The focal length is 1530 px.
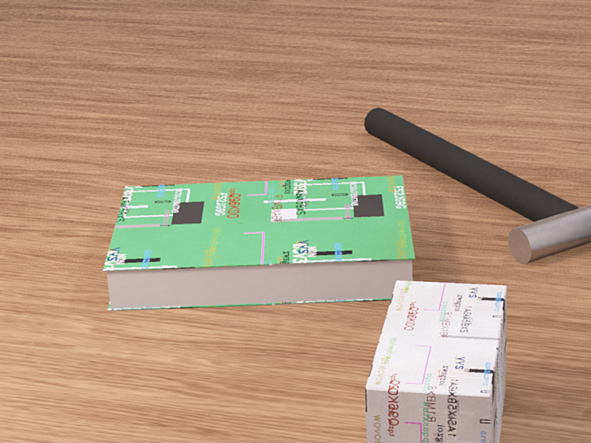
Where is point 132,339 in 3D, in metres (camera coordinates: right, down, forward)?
(-0.109, 0.078, 1.021)

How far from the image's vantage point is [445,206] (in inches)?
46.98

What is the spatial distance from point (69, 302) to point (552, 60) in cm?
62.6

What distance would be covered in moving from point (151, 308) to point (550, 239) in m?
0.287

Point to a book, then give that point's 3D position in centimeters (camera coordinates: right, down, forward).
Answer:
(259, 244), at (-2.5, 1.6, 107.3)

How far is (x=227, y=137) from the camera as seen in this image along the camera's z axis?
1.348 metres

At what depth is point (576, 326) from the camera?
1009 mm

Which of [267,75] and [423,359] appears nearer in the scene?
[423,359]

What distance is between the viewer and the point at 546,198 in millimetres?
1137

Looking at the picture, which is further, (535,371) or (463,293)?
(535,371)

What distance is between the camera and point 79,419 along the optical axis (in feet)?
3.057

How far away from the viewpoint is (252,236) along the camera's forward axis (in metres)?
1.084

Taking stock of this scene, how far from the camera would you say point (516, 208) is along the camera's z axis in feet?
3.805

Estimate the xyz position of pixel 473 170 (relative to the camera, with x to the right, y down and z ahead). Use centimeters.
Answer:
(14.0, -4.0, 120.1)

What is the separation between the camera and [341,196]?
1.141m

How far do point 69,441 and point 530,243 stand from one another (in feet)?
1.195

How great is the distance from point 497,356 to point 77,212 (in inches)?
18.85

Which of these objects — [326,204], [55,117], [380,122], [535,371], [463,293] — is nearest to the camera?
[463,293]
